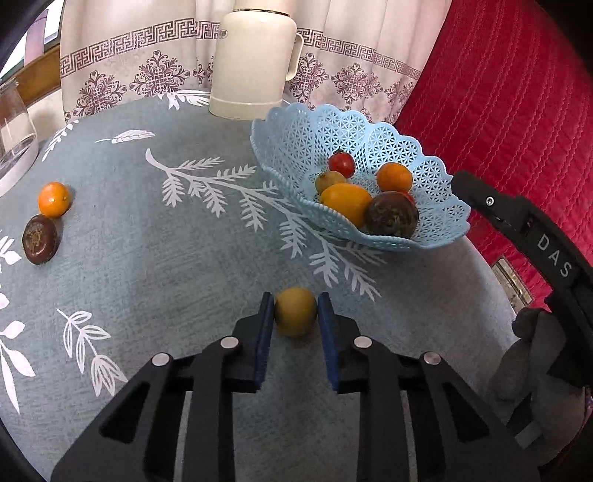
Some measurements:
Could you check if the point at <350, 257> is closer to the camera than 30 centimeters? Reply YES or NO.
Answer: YES
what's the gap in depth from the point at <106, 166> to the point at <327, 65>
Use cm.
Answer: 37.7 centimeters
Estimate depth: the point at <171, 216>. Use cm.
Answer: 16.2 centimeters
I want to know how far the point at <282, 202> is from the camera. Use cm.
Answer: 19.8 centimeters
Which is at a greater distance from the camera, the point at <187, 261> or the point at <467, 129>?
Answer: The point at <467, 129>
